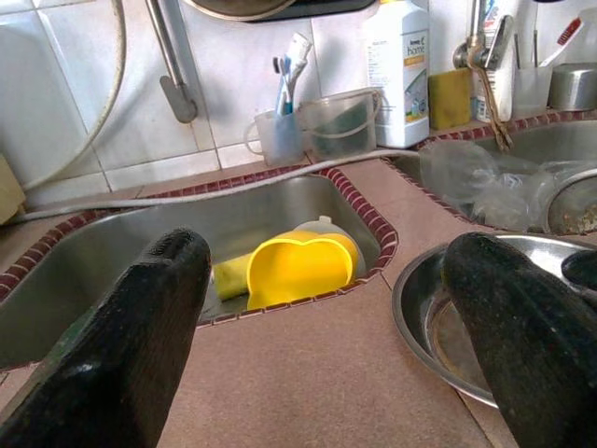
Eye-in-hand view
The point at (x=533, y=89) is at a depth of 59.9 centimetres.
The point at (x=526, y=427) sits 6.9 centimetres from the camera.
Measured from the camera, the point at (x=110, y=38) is 52.3 centimetres away.
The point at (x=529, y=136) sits 60.1 centimetres from the camera.
